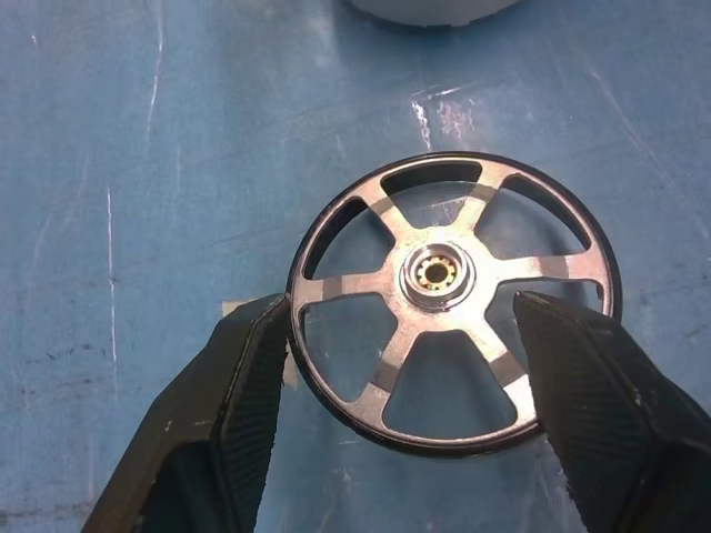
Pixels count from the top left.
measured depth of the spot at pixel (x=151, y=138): 176 millimeters
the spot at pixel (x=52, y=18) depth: 201 millimeters
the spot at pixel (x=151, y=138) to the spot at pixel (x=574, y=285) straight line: 166 millimeters
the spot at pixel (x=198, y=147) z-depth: 170 millimeters
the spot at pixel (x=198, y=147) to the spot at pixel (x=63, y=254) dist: 72 millimeters
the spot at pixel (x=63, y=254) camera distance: 177 millimeters
